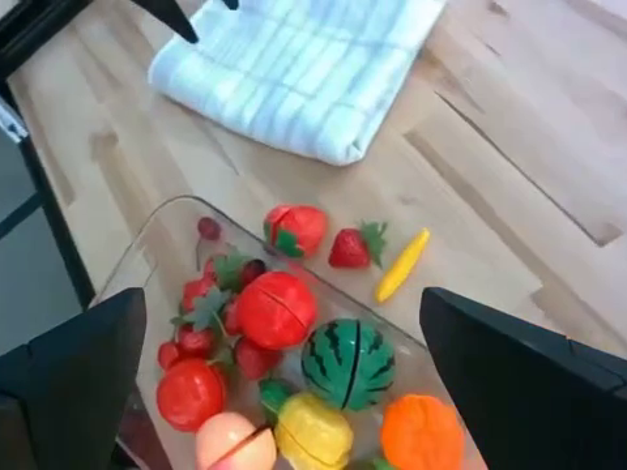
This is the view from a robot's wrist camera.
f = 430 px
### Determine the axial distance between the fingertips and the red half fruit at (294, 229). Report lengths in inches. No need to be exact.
~8 in

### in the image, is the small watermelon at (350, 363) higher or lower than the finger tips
Lower

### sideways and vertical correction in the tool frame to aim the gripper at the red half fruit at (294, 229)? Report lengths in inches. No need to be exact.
1 in right, then 2 in down

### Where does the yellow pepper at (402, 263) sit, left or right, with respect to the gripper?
Right

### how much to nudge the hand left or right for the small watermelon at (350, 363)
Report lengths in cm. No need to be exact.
5 cm right

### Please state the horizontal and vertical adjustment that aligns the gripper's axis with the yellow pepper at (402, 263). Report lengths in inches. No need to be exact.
4 in right, then 3 in down

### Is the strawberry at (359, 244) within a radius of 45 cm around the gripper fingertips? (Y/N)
Y

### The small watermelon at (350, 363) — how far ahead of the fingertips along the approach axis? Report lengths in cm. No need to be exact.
~12 cm

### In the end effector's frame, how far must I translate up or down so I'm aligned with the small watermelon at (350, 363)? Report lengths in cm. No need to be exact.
11 cm down

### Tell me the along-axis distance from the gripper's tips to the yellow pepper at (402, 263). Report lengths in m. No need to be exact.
~0.20 m

